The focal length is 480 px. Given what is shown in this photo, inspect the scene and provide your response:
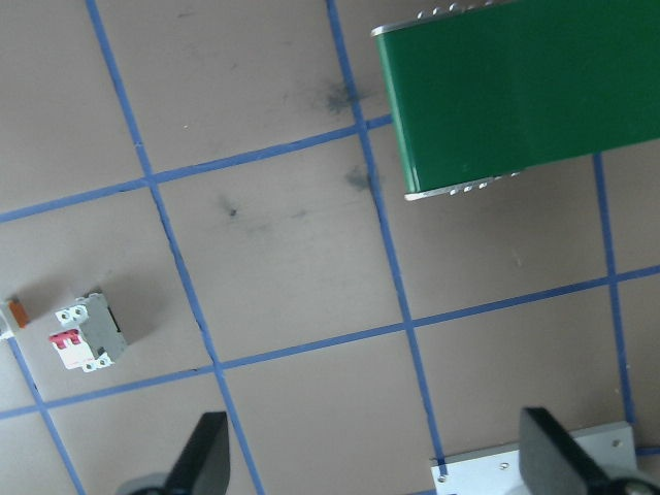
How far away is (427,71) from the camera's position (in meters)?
0.436

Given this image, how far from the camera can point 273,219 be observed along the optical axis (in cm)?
54.3

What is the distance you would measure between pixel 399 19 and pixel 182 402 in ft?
1.695

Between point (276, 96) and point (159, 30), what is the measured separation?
0.454ft

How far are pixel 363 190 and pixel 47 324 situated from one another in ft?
1.365

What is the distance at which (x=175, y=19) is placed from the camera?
0.495m

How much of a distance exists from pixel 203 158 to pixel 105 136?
0.110m

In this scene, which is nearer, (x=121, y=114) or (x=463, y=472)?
(x=121, y=114)

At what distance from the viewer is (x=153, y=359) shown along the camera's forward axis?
0.588 metres

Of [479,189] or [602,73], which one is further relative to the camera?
[479,189]

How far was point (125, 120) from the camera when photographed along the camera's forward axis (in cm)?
52.0

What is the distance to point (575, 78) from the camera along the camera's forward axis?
435mm

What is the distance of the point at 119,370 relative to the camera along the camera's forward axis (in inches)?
23.34

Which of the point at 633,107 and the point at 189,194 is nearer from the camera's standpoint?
the point at 633,107

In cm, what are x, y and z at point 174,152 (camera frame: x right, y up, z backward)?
(-17.8, 10.2, -52.7)

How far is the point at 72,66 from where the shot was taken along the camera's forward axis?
1.665ft

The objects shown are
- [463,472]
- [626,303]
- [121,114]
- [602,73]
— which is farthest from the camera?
[463,472]

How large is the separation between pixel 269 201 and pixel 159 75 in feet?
0.579

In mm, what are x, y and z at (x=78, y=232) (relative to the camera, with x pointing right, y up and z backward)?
(-298, 14, -551)

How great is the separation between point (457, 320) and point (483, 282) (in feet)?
0.180

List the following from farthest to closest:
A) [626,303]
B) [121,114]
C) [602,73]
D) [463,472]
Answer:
[463,472], [626,303], [121,114], [602,73]

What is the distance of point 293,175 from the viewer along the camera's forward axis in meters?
0.531

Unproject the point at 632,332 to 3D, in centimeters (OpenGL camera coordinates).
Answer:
(35.4, -10.5, -56.6)
